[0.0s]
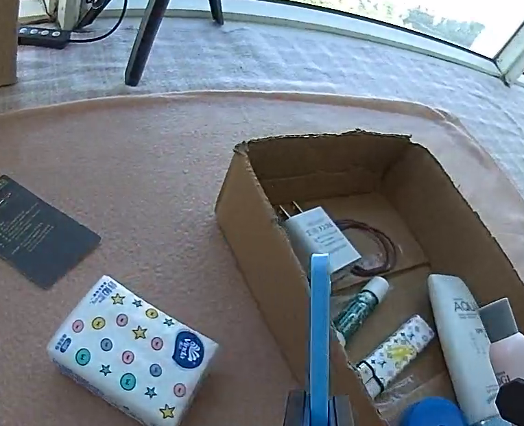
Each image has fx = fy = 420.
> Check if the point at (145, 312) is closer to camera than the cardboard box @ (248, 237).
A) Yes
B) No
A)
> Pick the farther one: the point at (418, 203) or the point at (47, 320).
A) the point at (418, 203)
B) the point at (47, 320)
A)
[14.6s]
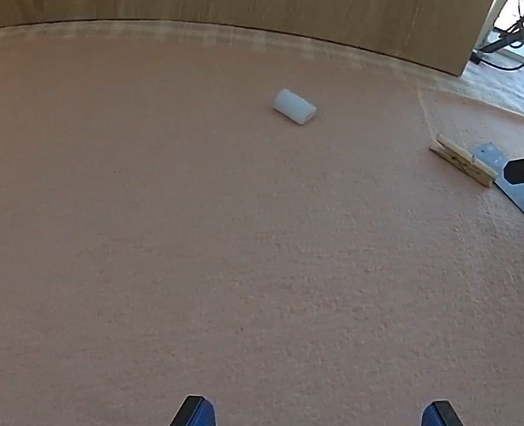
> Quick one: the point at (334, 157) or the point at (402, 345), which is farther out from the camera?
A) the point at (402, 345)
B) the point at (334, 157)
B)
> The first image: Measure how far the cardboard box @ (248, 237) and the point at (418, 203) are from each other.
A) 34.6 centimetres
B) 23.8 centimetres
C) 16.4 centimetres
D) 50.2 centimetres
C)
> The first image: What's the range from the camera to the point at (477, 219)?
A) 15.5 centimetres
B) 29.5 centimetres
B)
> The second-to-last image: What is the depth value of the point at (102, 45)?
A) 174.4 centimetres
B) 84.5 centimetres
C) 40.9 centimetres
C)
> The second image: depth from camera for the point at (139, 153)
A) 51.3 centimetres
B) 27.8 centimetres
B)
